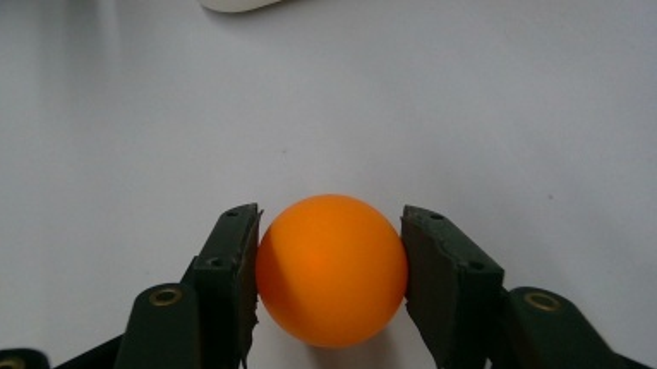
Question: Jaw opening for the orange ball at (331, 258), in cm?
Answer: Just about 3 cm.

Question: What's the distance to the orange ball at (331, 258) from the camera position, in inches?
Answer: Close to 3 in.

